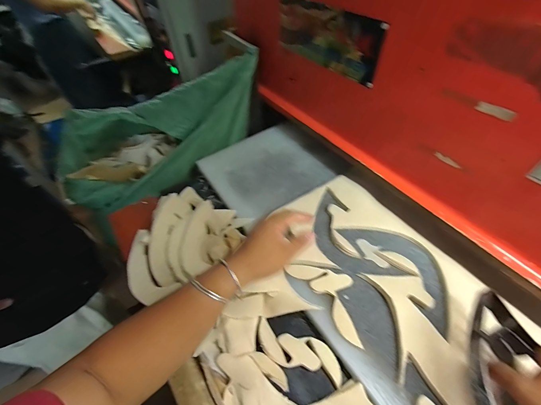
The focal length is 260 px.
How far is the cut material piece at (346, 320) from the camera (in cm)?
43.4
